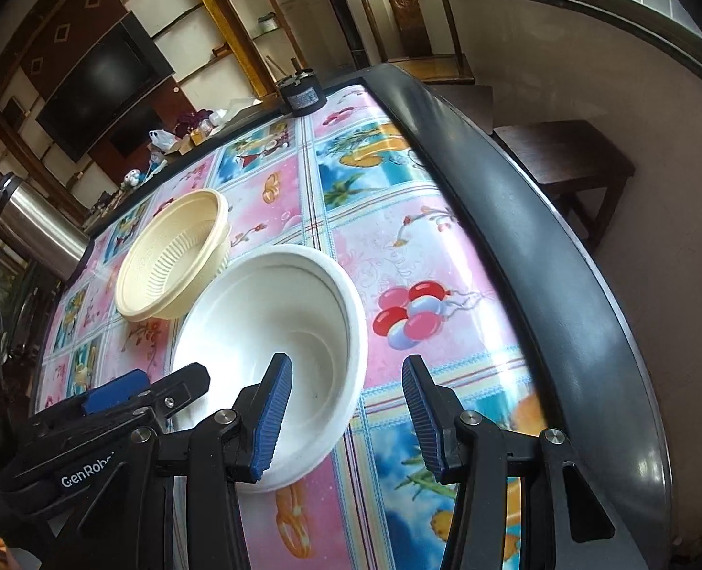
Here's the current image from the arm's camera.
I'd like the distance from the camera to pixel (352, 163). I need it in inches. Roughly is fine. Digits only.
10
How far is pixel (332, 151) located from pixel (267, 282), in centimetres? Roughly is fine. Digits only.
18
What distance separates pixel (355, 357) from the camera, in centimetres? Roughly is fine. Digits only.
11
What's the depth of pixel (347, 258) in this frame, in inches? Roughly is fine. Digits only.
8
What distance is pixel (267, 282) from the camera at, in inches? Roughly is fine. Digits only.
7
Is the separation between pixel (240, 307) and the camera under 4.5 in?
No
